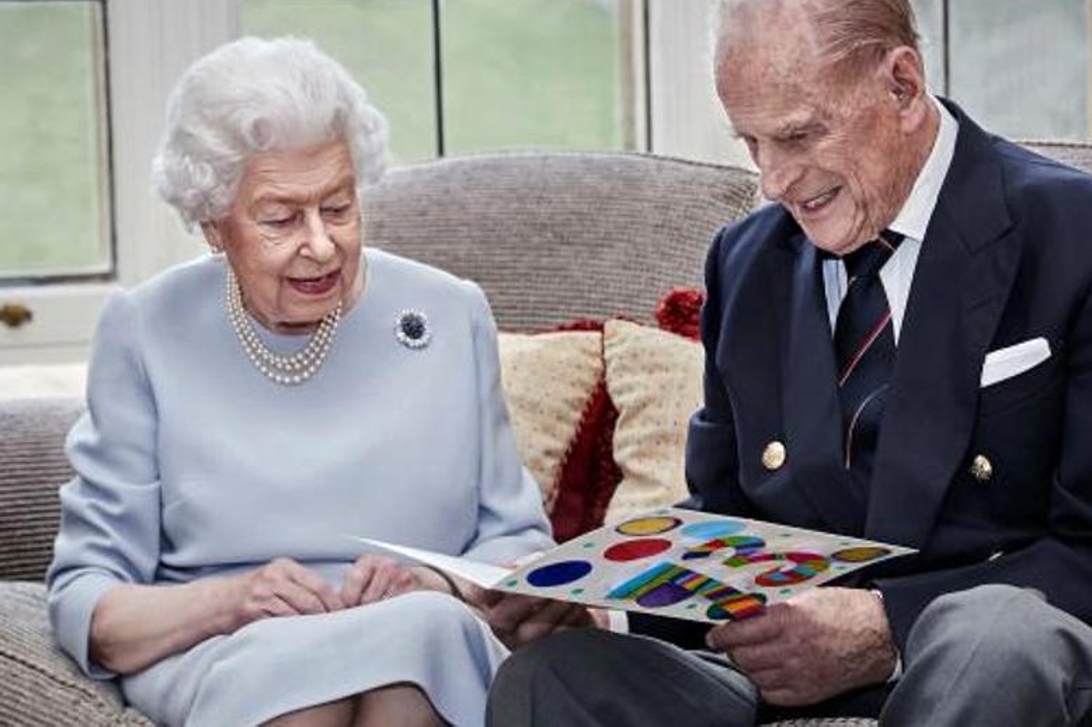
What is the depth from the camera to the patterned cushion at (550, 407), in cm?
291.0
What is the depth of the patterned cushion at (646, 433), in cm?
284.4
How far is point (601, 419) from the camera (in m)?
2.910
